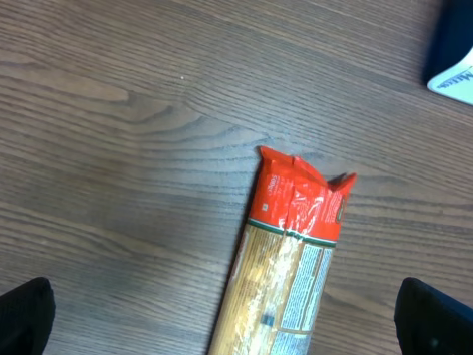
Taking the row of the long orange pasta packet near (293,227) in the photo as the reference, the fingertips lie below it.
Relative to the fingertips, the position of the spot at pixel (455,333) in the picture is lower.
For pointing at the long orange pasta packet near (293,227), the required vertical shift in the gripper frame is down.
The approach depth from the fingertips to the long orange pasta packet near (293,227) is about 15.7 cm.
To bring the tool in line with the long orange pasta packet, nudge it right.
